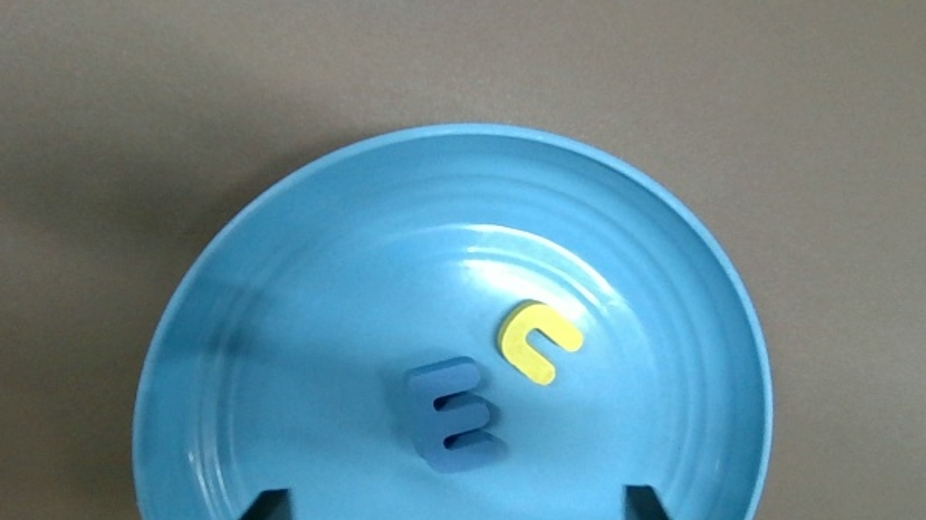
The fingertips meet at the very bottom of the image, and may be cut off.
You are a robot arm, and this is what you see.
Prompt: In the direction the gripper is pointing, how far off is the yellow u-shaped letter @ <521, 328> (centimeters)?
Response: Approx. 3.4 centimetres.

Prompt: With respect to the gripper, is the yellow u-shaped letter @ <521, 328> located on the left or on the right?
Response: Right.

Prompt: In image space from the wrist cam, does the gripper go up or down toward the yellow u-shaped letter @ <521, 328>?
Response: Up.

